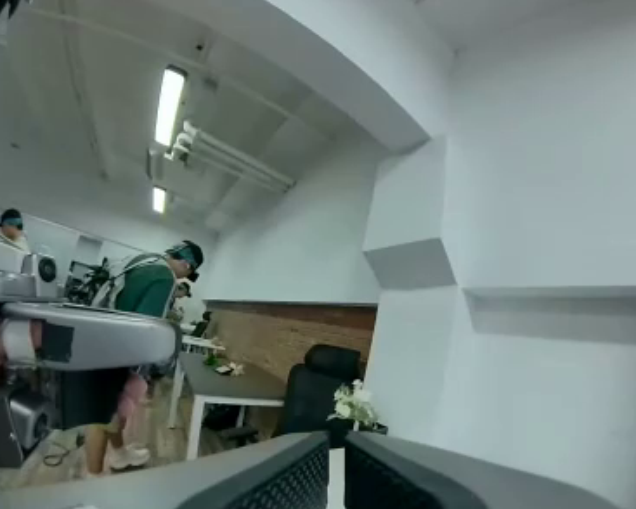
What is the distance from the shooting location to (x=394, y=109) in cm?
103.9

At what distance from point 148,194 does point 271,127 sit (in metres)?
4.018

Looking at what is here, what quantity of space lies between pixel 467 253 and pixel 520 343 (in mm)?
407

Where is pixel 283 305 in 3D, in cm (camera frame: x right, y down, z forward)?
(-33.8, 48.6, 248.5)

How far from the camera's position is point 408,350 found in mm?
981

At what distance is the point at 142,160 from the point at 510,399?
552.8 cm

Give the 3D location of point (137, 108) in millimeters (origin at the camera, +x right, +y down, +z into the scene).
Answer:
(-2336, -1998, 2981)

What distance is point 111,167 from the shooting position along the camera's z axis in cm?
447.8

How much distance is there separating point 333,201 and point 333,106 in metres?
0.921

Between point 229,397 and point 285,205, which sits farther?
point 285,205

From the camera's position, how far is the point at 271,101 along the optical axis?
7.553 ft

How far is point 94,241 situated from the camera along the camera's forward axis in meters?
4.645

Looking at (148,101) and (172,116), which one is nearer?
(172,116)

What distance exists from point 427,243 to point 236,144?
2985mm

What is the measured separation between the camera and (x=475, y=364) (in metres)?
0.882

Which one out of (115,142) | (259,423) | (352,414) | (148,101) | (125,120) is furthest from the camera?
(115,142)

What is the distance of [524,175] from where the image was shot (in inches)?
34.04

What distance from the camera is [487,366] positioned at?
2.757 feet

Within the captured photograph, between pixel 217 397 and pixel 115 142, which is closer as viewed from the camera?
pixel 217 397

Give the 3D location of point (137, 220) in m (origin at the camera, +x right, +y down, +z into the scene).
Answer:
(-3.840, -0.842, 5.141)

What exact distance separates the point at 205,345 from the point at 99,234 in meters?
3.793

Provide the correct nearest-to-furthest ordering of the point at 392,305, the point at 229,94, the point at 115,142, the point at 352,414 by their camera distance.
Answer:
the point at 352,414, the point at 392,305, the point at 229,94, the point at 115,142

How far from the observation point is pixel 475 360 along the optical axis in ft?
2.923
